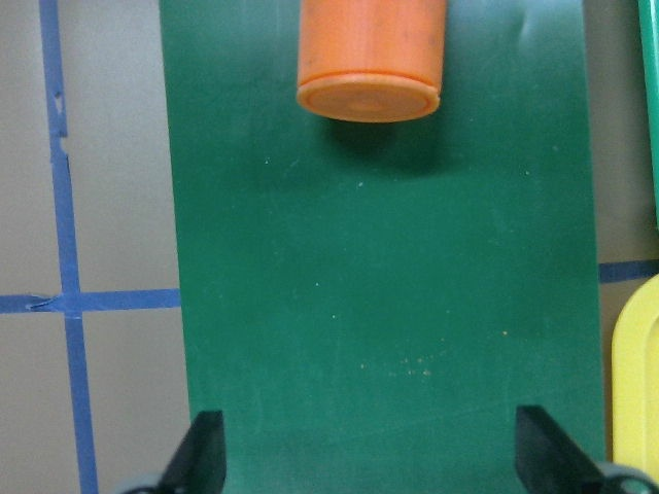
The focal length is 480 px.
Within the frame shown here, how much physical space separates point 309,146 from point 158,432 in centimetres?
17.8

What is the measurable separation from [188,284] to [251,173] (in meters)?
0.046

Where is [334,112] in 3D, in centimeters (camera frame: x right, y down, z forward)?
(0.1, -4.4, 15.7)

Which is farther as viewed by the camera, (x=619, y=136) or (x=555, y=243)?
(x=619, y=136)

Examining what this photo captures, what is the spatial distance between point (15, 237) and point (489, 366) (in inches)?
9.66

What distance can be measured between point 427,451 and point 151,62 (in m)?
0.224

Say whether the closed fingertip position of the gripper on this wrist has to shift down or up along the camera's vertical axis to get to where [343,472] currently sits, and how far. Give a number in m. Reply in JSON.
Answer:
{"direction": "down", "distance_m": 0.025}

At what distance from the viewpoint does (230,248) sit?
174 mm

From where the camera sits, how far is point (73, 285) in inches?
9.98

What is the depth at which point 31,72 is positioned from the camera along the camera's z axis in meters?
0.251

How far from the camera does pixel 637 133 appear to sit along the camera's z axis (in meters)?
0.224

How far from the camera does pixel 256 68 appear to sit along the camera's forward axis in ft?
0.563

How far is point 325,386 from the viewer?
0.572ft

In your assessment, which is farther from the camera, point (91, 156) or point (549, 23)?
point (91, 156)

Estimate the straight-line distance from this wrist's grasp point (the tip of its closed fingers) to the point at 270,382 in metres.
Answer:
0.038

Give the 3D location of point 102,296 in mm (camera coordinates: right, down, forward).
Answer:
(-121, 26, 252)

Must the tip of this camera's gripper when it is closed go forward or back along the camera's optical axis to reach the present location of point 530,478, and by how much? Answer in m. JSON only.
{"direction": "back", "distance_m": 0.026}

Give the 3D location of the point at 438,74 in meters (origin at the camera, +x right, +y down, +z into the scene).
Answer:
(0.032, -0.052, 0.145)

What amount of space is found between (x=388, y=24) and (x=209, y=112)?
0.072 m

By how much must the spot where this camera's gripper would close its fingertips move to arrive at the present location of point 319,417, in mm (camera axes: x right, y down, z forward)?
(-16, 5, 15)

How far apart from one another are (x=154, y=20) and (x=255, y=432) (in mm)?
207

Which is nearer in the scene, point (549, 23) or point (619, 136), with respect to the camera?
point (549, 23)

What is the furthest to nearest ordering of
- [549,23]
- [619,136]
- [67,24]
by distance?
[67,24] → [619,136] → [549,23]

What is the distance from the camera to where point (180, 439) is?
252 mm

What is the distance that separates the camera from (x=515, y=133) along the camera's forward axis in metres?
0.166

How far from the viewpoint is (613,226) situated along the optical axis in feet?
0.747

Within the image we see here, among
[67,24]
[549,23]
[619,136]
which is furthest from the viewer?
[67,24]
